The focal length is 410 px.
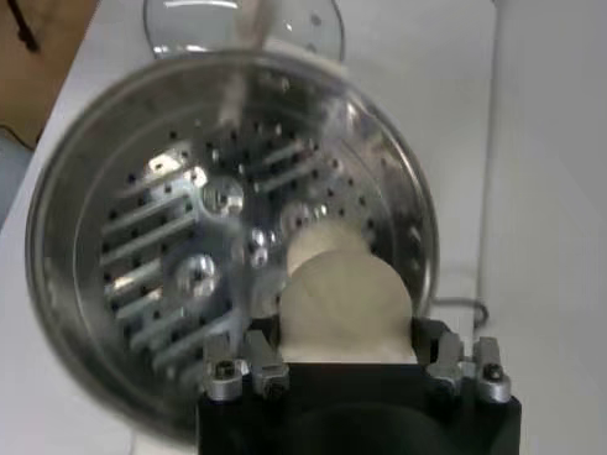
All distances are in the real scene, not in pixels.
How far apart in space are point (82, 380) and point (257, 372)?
16.0cm

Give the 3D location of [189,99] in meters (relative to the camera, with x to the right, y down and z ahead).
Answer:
(-0.101, -0.114, 0.373)

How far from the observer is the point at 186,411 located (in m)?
0.309

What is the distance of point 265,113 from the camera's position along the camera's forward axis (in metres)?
0.400

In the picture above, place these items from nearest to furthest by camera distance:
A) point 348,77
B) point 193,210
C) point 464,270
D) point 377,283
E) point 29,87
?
point 377,283 < point 193,210 < point 464,270 < point 348,77 < point 29,87

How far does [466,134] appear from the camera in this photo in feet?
2.068

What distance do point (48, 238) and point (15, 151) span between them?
0.905 meters

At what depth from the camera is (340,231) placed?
0.351 meters

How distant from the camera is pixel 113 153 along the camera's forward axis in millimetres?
355

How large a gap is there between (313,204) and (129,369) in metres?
0.206

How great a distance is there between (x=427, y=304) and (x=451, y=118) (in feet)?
1.367

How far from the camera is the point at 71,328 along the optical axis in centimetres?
28.7

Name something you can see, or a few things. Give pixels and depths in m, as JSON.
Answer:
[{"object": "perforated tray", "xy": [162, 234], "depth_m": 0.355}]

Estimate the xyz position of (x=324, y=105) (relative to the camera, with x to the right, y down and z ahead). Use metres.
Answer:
(0.019, -0.110, 0.371)

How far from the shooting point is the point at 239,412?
140mm

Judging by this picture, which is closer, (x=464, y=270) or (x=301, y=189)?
(x=301, y=189)

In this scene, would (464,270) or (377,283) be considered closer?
(377,283)

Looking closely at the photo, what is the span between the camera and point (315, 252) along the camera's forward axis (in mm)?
336
